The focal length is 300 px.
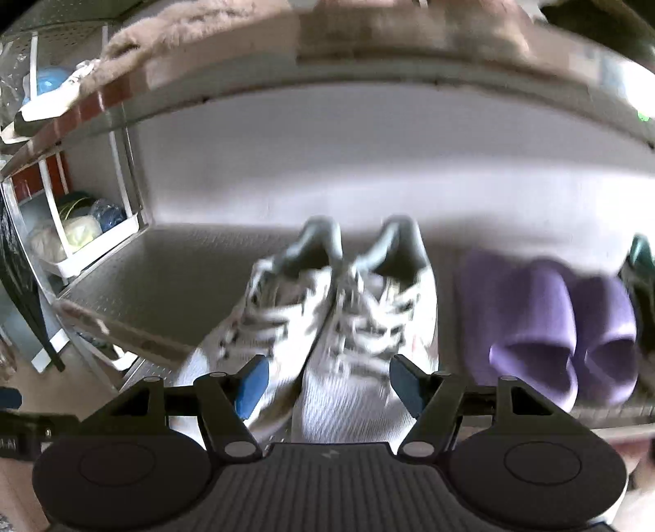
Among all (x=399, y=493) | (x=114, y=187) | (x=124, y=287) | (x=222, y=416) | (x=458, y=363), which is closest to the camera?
(x=399, y=493)

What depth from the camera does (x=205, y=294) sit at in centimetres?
42.4

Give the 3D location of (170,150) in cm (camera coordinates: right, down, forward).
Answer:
(-34.5, -28.5, 55.1)

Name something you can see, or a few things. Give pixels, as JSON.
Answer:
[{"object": "grey-white sneakers", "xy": [327, 323]}]

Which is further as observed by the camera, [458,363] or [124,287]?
[124,287]

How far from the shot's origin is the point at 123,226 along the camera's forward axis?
573mm

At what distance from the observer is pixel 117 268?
1.656 feet

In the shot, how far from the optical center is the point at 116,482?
36 millimetres

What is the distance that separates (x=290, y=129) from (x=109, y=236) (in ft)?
1.49

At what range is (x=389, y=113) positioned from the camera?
418 mm

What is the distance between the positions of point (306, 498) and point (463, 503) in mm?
26

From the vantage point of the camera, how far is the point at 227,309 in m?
0.39

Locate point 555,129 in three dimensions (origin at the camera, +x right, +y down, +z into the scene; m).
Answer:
(0.358, -0.245, 0.344)

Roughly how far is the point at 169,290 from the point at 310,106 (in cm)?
37.2

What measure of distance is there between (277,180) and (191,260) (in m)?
0.21

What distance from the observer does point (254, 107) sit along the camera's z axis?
0.46 metres

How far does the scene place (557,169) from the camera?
0.38 metres
